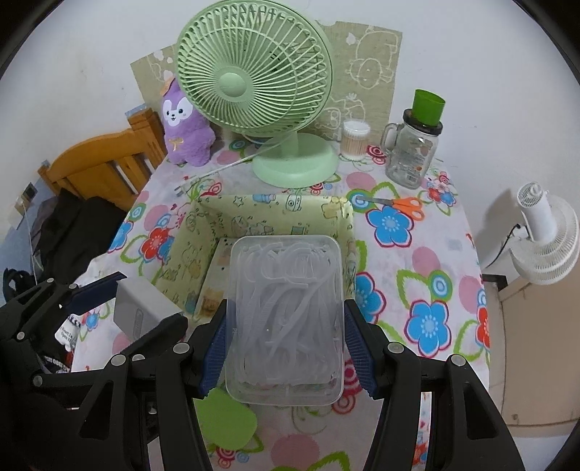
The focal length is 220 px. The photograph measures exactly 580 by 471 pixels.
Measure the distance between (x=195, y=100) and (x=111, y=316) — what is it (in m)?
0.374

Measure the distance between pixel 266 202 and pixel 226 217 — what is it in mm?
62

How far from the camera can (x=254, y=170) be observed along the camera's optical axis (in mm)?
421

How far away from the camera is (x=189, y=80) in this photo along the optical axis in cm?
20.5

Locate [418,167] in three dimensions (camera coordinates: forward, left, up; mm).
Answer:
(322, -226, 140)

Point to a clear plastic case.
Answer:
(286, 315)

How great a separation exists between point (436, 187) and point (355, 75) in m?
0.282

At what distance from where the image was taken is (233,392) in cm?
10.2

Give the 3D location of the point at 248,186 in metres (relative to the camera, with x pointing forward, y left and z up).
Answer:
(0.404, 0.075, 0.115)

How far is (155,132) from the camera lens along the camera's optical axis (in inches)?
17.51

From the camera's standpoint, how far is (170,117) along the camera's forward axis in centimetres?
36.6

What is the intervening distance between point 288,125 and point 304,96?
65mm

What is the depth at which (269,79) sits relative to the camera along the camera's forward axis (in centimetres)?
18.9

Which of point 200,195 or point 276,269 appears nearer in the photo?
point 276,269

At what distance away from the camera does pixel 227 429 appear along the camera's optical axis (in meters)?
0.195

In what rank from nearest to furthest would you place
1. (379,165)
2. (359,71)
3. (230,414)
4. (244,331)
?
(244,331)
(230,414)
(359,71)
(379,165)

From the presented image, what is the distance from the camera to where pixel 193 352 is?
7.2 centimetres

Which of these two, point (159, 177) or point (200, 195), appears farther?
point (159, 177)

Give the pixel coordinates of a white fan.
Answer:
(544,236)
